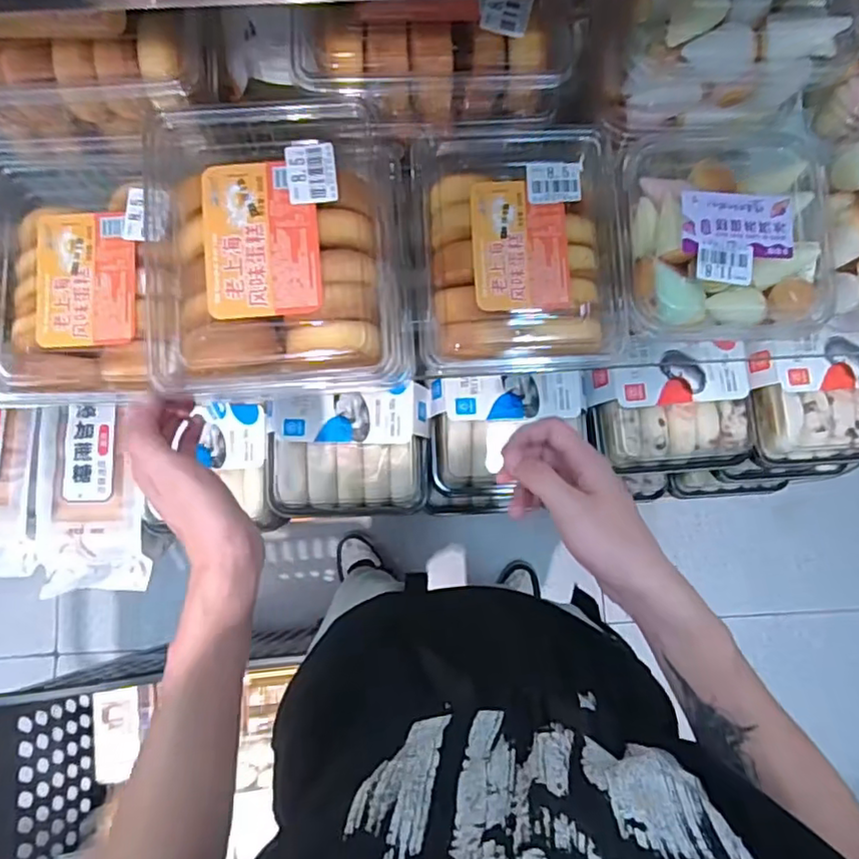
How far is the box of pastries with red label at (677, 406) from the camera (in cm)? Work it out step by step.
Edges: (587, 406), (750, 406)
Actual span: about 16.0 cm
Span in pixels = 750 - 587 = 163 px
Focal length: about 610 px
Depth = focal length * actual span / span in pixels = 610 * 16.0 / 163 = 59.9 cm
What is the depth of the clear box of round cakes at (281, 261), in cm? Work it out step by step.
Edges: (274, 106), (274, 394)
Actual span: about 19.3 cm
Span in pixels = 394 - 106 = 288 px
Depth = focal length * actual span / span in pixels = 610 * 19.3 / 288 = 40.9 cm
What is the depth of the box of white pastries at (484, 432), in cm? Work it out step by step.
Edges: (430, 427), (585, 427)
Actual span: about 15.2 cm
Span in pixels = 585 - 430 = 155 px
Depth = focal length * actual span / span in pixels = 610 * 15.2 / 155 = 59.8 cm
